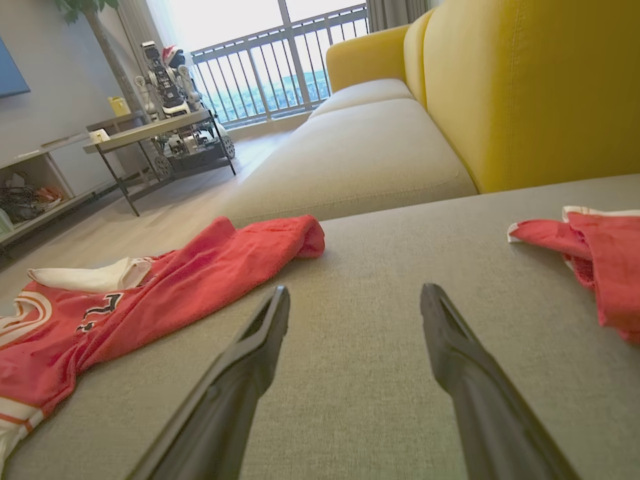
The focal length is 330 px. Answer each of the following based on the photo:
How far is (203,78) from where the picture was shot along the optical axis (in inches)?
139.80

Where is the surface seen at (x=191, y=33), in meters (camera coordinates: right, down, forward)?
(-1.268, -2.055, 3.359)

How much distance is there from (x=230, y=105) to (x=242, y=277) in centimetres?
375.0

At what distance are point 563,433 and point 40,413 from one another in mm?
345

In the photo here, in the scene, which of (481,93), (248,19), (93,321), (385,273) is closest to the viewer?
(385,273)

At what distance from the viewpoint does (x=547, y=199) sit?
343mm

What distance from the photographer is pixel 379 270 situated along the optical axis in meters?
0.298

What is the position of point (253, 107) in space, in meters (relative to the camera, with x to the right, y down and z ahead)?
(-0.705, -1.419, 3.615)

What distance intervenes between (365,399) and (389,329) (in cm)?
5.4

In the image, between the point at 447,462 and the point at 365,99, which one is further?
the point at 365,99

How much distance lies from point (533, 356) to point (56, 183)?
9.009 feet

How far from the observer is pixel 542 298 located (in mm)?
219

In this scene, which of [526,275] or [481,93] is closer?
[526,275]

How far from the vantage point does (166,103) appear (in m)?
2.610

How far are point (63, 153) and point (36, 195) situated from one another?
0.308 metres

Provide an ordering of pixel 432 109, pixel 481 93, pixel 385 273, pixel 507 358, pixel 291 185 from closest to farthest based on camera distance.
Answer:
1. pixel 507 358
2. pixel 385 273
3. pixel 481 93
4. pixel 291 185
5. pixel 432 109

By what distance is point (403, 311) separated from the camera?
0.803 feet

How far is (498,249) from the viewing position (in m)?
0.280

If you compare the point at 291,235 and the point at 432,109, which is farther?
the point at 432,109

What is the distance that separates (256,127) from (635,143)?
3.488 metres

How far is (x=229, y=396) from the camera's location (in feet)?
0.238

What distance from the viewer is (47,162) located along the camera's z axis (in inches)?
84.12

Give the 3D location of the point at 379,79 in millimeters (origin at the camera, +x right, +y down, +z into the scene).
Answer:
(426, -1136, 2321)
